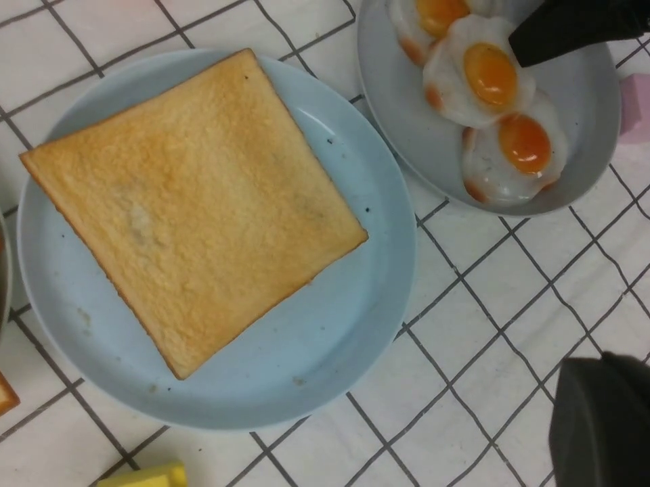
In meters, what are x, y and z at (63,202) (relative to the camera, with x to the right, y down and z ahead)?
(-0.107, -0.017, 0.260)

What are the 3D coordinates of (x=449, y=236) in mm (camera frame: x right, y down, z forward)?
(74, -4, 356)

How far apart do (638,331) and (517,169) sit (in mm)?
131

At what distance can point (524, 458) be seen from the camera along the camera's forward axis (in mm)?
336

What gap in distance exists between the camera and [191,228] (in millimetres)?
284

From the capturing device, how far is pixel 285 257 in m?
0.301

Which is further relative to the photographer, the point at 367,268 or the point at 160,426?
the point at 367,268

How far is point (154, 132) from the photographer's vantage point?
28.1cm

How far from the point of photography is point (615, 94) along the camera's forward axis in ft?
1.300

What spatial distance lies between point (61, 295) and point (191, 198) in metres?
0.070

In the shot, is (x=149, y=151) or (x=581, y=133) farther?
(x=581, y=133)

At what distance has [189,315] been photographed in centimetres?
27.8

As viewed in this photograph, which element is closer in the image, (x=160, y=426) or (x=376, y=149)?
(x=160, y=426)

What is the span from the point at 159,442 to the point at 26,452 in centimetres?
5.3

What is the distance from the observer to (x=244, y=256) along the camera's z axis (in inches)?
11.53

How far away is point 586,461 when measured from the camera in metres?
0.090

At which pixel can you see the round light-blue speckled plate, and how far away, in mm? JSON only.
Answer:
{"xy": [344, 169], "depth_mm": 342}

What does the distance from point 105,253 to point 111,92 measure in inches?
3.25
